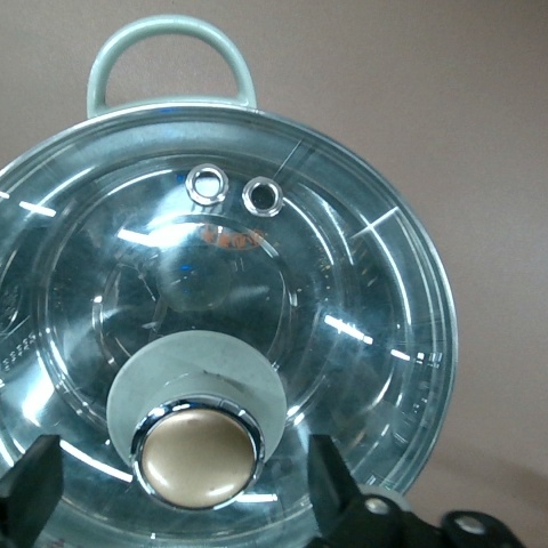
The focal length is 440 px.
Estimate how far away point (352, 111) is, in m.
0.308
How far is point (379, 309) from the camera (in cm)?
19.2
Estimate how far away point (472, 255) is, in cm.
34.2
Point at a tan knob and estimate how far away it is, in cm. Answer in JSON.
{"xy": [196, 457], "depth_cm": 14.3}
